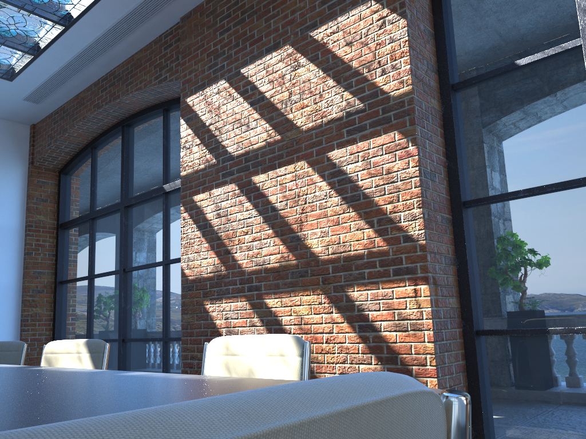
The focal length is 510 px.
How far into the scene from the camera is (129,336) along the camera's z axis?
19.6ft

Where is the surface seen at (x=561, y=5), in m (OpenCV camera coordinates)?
(1.63, -1.42, 3.07)

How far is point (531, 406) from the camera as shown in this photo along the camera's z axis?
2.97 metres

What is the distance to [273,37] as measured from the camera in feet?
13.3

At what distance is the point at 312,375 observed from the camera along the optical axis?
11.4ft

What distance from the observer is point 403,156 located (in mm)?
3155

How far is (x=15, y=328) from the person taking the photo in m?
6.92

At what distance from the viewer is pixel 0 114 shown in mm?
7034

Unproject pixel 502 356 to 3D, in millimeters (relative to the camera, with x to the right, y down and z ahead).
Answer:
(1281, 715, 3105)

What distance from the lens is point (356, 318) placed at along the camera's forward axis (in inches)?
129

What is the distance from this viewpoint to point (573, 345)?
2.85 m

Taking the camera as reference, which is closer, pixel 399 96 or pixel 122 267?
pixel 399 96

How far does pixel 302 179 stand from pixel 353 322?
1118 millimetres

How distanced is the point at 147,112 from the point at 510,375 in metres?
4.83

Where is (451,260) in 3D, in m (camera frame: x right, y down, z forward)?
(1.01, 0.13, 3.23)

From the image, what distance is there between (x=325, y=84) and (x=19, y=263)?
5.50 meters

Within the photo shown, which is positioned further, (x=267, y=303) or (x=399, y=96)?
(x=267, y=303)

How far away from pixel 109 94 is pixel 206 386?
5.46 metres

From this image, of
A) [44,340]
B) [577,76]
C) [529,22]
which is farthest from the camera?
[44,340]

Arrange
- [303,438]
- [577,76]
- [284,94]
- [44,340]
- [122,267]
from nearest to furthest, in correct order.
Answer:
[303,438] < [577,76] < [284,94] < [122,267] < [44,340]

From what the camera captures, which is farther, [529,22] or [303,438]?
[529,22]

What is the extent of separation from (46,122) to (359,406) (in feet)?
26.0

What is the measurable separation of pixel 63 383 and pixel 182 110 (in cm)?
376
